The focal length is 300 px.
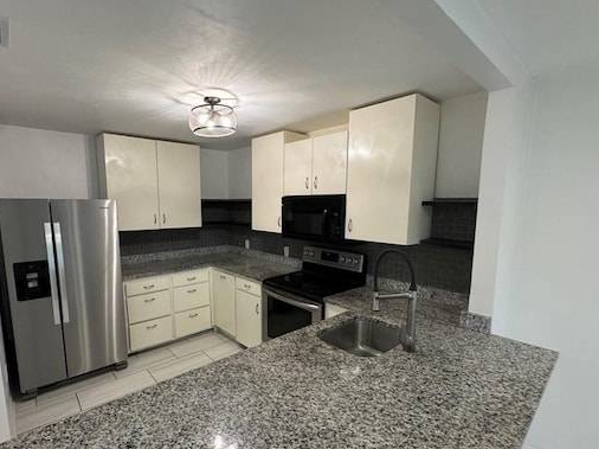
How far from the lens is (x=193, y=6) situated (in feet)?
3.80

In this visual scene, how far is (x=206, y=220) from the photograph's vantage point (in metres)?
4.09

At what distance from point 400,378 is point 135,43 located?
1875 millimetres

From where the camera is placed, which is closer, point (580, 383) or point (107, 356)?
point (580, 383)

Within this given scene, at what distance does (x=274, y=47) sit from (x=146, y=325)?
2867 mm

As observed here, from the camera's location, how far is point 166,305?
3143 mm

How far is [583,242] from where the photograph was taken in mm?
1809

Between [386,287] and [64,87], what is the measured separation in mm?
2713

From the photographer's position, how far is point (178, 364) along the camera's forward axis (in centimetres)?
288

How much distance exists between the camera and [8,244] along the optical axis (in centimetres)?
212

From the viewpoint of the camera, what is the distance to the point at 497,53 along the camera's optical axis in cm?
146

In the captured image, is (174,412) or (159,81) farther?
(159,81)

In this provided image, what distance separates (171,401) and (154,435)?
0.55 ft

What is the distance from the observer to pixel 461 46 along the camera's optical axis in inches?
49.5

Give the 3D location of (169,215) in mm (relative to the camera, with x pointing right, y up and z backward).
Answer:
(-1517, 95, -3393)

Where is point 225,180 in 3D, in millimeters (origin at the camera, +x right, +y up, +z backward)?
(-1060, 593, -4204)

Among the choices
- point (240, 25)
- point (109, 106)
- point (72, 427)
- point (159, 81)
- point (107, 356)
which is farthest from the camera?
point (107, 356)

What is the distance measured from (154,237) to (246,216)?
1.20 metres

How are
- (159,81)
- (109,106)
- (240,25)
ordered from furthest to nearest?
(109,106) → (159,81) → (240,25)

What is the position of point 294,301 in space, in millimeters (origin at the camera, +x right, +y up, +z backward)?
(-58, -663, -2517)

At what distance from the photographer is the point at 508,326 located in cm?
202

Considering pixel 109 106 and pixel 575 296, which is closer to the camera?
pixel 575 296

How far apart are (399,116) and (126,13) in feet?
5.36
